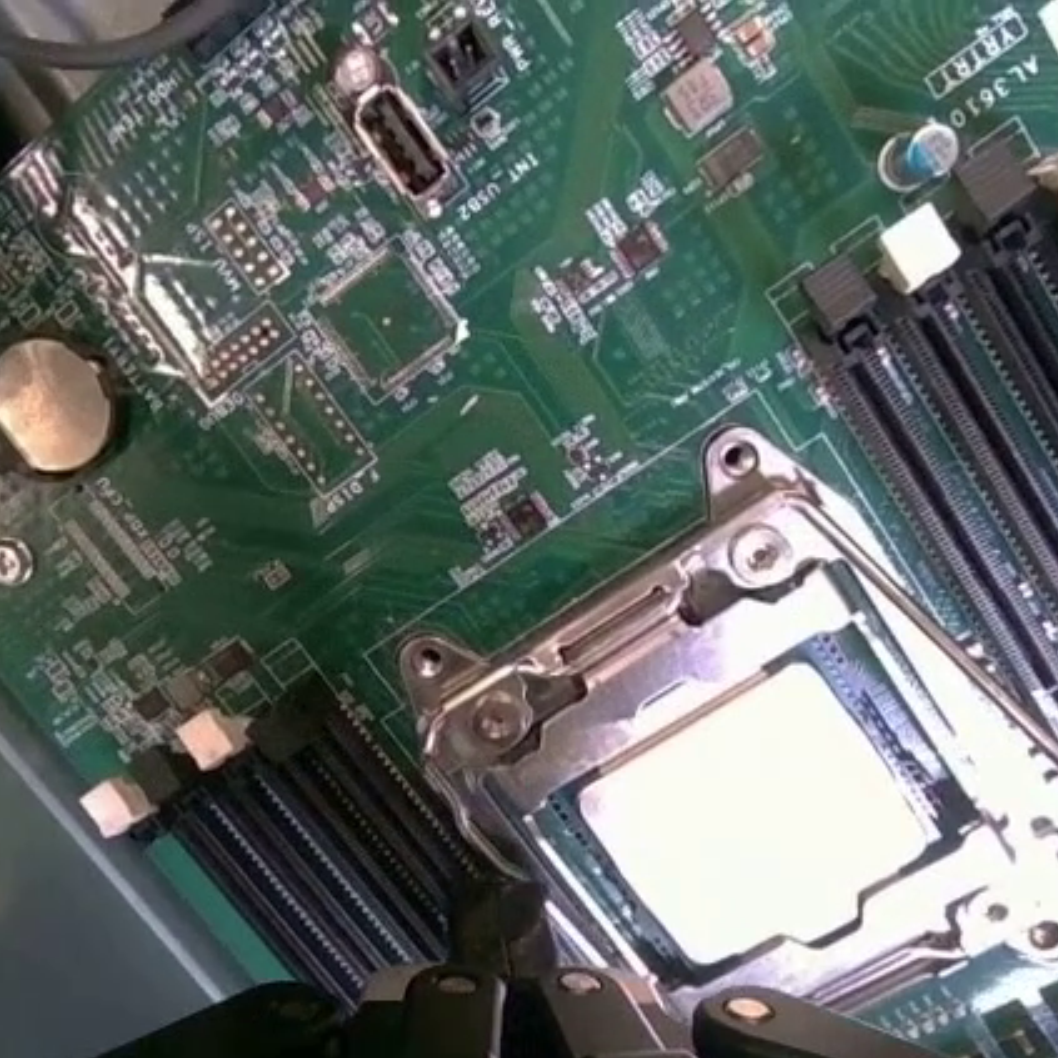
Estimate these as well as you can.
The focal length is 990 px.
<question>the cpu how wide
Give it in mm. Leave out the unit.</question>
<answer>42</answer>
<question>Distance of the cpu from the lens (mm)? Leave out the unit.</question>
<answer>151</answer>
